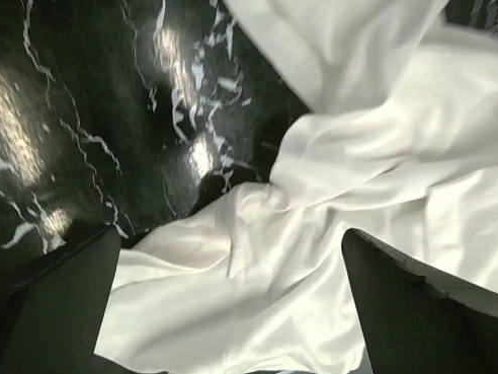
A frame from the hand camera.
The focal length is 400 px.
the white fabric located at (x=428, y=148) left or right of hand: right
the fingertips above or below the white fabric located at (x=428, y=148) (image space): below
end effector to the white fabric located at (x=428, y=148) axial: 13 cm
